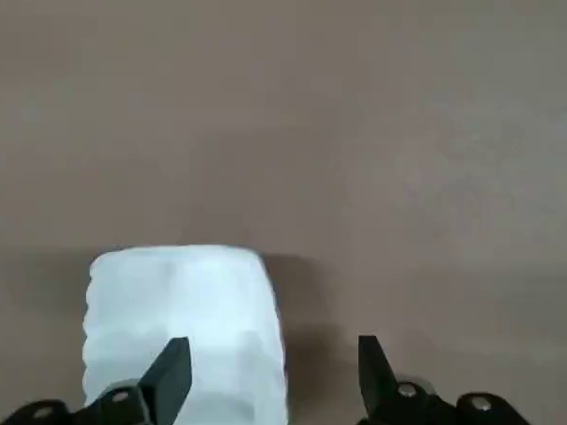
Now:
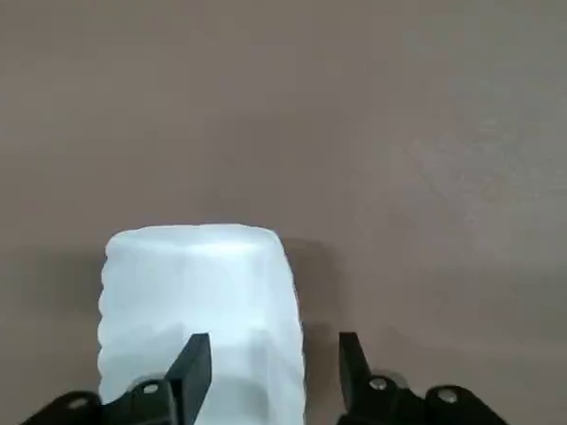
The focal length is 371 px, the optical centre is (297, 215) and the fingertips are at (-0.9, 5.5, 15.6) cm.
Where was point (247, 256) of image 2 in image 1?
[229, 272]
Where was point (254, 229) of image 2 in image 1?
[236, 250]
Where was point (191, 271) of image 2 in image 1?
[174, 284]
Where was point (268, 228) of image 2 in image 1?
[251, 248]
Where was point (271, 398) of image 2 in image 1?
[257, 399]
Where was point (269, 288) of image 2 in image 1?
[250, 299]
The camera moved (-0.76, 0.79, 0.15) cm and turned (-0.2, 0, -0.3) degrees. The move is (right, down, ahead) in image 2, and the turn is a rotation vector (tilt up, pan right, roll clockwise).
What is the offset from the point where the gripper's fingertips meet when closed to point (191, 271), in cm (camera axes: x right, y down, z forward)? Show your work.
Match in image 1: (174, 284)
Lens distortion: small
Without the rotation = (174, 284) rotated by (0.2, 0, 0.3) degrees = (174, 282)
Parallax in x = 174 - 191 = -17 px
Pixels from centre = 174 - 297 = -123 px
Depth = (focal length · move right - pixels from centre · move ahead) / parallax = (371 · (-0.76) - (-123) · 0.15) / (-17) = (-281.96 - (-18.45)) / (-17) = -263.51 / (-17) = 15.5 cm
Right of the camera = (x - centre x) · depth / focal length = (191 - 297) · 15.5 / 371 = -4.4 cm
Down from the camera = (y - centre y) · depth / focal length = (271 - 215) · 15.5 / 371 = 2.3 cm
From the fingertips = (right, down, depth) - fingertips = (-4.4, 2.3, 15.5) - (-0.9, 5.5, 15.6) = (-3.5, -3.2, -0.1) cm
Between the fingers? no
